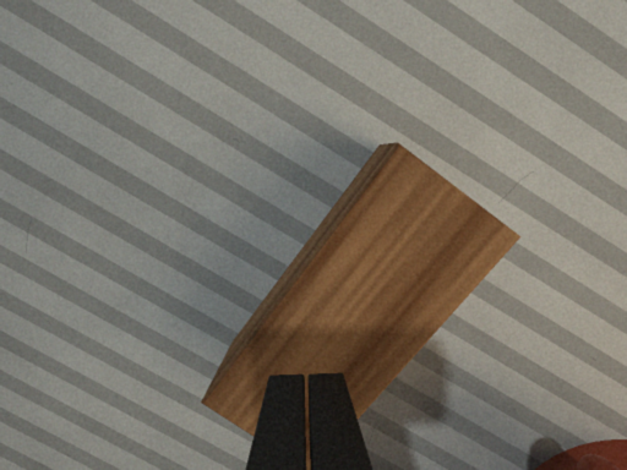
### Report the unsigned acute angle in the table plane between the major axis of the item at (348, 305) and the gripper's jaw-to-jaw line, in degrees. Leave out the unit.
53

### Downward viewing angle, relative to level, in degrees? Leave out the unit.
77

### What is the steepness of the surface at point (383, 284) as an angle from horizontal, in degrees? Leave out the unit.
0

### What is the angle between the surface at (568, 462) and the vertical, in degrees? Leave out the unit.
3

